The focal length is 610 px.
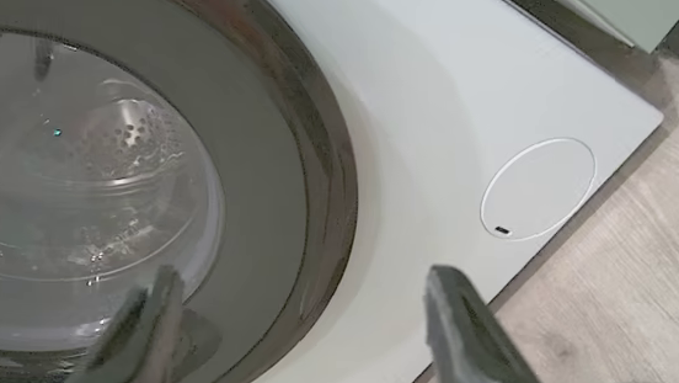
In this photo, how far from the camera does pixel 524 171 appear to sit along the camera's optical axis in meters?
0.552

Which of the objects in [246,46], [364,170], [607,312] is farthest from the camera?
[607,312]

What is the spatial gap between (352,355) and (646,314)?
0.279 metres

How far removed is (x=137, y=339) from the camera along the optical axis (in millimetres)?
92

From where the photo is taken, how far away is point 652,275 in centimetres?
55.4

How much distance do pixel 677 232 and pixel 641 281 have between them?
5.3cm

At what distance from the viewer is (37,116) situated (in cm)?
42.3

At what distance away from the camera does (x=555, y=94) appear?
51.2cm

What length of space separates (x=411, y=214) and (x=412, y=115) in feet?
0.334

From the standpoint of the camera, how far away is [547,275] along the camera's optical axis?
641mm

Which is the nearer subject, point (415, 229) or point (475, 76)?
point (475, 76)

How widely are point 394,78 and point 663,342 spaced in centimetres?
32.3

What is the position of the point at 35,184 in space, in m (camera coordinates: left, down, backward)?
(0.240, -0.005, -0.459)

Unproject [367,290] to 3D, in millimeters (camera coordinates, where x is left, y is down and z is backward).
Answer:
(-25, 95, -585)

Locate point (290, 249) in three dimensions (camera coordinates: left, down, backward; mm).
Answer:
(40, 47, -487)

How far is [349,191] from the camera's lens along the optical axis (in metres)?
0.462

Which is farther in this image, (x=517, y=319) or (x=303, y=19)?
(x=517, y=319)

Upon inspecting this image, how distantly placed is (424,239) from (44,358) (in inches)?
14.26

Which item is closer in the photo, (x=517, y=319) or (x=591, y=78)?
(x=591, y=78)

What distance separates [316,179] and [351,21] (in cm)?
11.6

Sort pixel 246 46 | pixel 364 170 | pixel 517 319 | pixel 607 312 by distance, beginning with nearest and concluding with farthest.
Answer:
pixel 246 46, pixel 364 170, pixel 607 312, pixel 517 319

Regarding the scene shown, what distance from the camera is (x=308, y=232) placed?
18.82 inches

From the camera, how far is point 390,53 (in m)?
0.446
